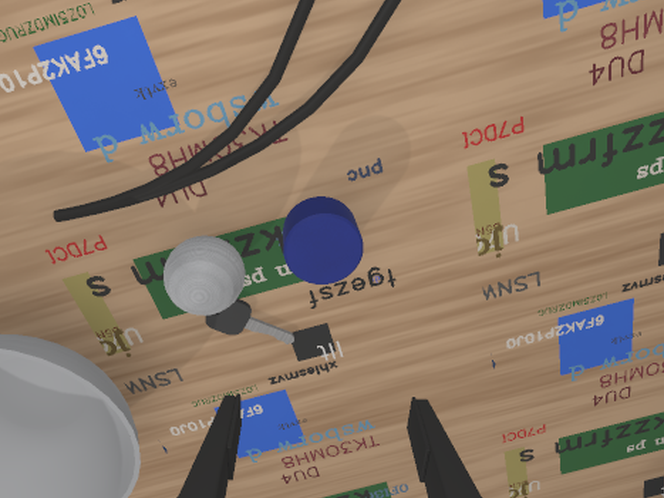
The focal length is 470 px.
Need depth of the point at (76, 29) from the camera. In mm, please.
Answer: about 210 mm
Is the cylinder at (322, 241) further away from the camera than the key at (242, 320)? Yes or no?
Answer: no
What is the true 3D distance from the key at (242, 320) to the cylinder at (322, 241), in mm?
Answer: about 83 mm
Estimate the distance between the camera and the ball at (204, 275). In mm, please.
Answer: about 231 mm
